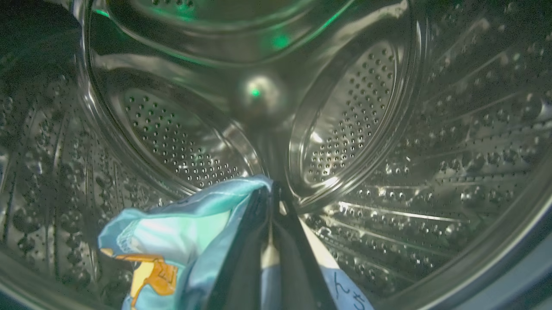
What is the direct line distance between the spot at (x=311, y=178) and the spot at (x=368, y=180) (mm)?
Approximately 98 mm.
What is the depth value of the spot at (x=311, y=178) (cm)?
Approximately 40.0 cm.
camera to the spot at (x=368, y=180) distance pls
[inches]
Approximately 13.6 in.
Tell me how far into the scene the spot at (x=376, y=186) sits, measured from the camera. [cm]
Approximately 33.1 cm.
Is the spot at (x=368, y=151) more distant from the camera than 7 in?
Yes.
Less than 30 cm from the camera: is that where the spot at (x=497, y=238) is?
Yes.
